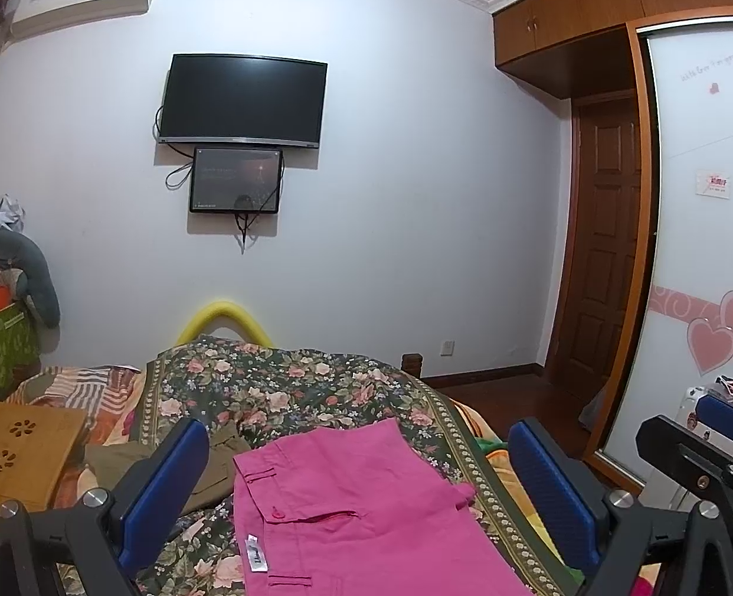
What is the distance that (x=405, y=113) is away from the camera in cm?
171.0

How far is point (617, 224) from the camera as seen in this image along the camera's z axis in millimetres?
1798

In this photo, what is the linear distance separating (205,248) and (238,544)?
4.595ft

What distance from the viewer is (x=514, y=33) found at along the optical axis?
5.226 feet

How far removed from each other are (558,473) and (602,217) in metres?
2.40

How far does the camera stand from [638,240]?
1.12 metres

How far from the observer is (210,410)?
73.1 centimetres

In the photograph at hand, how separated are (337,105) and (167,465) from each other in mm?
1792

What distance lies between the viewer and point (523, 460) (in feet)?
0.31

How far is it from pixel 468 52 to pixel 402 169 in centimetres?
92.5

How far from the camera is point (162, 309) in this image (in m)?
1.48

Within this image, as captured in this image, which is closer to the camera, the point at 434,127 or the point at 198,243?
the point at 198,243

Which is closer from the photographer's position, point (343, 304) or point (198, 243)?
point (198, 243)

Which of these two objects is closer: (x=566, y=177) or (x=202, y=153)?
(x=202, y=153)

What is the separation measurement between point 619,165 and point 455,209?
1.14 meters

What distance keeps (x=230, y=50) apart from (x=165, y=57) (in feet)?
1.03

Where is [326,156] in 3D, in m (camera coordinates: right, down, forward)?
(-0.185, -0.674, 1.622)

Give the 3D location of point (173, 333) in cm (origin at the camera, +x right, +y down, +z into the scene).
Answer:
(-90.5, 15.7, 152.0)

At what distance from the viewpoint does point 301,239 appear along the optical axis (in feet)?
5.47

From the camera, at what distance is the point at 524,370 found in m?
2.45

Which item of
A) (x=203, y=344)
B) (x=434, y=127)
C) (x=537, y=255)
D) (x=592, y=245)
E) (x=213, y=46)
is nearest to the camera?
(x=203, y=344)

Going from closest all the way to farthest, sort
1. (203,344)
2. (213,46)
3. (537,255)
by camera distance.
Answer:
(203,344) → (213,46) → (537,255)

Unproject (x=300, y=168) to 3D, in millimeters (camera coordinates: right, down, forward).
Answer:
(-302, -604, 1592)
